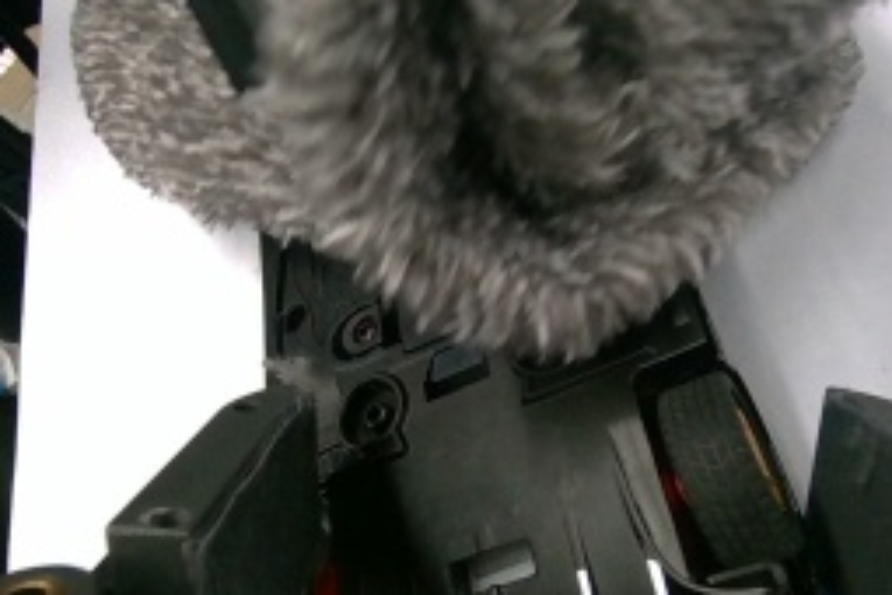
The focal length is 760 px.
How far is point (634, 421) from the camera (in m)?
0.088
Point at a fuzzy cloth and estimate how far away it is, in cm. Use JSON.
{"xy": [522, 127], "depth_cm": 7.2}
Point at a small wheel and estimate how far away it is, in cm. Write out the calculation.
Position in the image: (750, 526)
Opposite edges: (684, 386), (764, 562)
Size in the image = √((764 − 684)² + (562 − 386)²) = 193 px
Real size ≈ 2.1 cm
Distance from the camera = focal length × real size / size in the image = 760 × 2.1 / 193 = 8.3 cm
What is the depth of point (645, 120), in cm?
7.7
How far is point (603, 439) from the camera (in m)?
0.089
